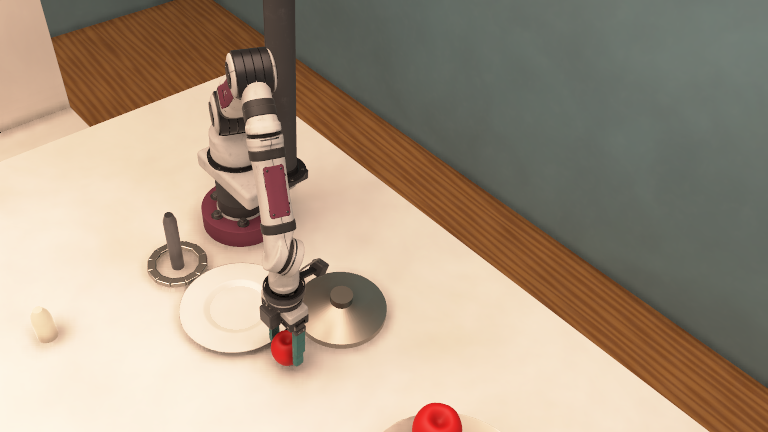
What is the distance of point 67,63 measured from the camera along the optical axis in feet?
10.569

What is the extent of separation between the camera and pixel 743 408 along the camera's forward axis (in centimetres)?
216.7

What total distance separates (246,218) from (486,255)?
50.42 inches

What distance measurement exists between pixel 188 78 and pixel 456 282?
7.193ft

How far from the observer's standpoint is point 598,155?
7.596 ft

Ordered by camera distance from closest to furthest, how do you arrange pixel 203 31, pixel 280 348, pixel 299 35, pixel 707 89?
pixel 280 348
pixel 707 89
pixel 299 35
pixel 203 31

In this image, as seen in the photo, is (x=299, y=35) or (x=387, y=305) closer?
(x=387, y=305)

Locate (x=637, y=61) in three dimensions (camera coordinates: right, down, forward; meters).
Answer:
(0.749, -0.456, 2.058)

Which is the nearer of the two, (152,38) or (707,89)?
(707,89)

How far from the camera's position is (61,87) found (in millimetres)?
2197

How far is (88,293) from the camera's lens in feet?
4.445

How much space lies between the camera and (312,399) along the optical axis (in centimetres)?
122.8

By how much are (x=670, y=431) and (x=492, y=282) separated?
433 mm

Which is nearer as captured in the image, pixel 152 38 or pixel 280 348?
pixel 280 348

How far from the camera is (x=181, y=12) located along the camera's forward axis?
363.7 cm

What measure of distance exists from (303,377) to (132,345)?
32.1cm

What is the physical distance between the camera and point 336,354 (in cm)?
129.9

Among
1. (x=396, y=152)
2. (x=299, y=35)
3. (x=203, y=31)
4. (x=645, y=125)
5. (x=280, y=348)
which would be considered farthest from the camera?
(x=203, y=31)

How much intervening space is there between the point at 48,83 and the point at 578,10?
5.410 feet

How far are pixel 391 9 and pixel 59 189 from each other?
1600 millimetres

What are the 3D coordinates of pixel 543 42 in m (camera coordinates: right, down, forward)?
(0.521, -0.567, 2.277)

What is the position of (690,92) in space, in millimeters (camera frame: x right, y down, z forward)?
(871, -351, 1978)

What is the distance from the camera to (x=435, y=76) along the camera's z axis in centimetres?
273.0
